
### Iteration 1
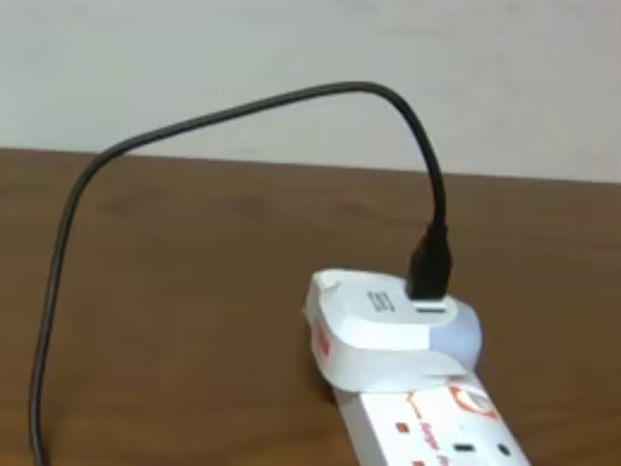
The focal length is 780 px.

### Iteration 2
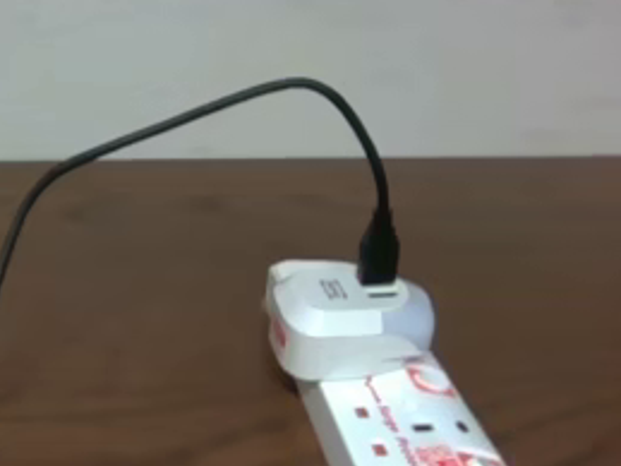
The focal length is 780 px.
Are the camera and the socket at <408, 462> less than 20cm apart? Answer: No.
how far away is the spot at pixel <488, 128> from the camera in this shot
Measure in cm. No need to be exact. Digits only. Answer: 70
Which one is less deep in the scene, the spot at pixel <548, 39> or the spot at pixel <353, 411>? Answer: spot at pixel <353, 411>
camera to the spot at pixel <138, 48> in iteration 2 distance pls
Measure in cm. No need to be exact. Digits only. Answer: 58
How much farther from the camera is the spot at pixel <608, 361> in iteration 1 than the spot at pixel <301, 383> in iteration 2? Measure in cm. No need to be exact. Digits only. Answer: 8
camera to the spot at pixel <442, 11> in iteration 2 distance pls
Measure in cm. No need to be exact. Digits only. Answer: 64
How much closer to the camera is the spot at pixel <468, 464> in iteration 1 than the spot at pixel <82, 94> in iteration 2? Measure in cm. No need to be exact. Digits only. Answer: 26
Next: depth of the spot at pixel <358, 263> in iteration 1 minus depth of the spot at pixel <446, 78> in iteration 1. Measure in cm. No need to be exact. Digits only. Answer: -13
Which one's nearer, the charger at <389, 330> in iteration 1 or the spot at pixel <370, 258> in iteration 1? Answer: charger at <389, 330> in iteration 1
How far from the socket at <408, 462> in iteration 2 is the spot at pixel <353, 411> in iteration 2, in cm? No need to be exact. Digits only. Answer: 3
